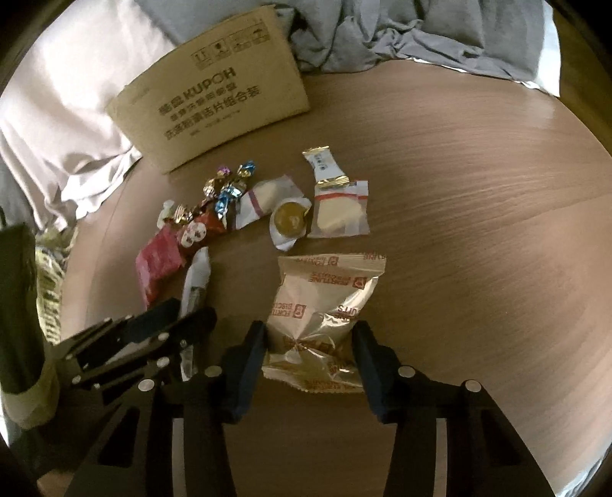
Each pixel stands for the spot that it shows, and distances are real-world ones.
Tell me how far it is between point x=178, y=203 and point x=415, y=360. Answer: 10.9 inches or so.
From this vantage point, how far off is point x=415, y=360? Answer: It's roughly 4.6 inches from the lens.
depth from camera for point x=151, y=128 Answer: Depth: 8.2 inches.
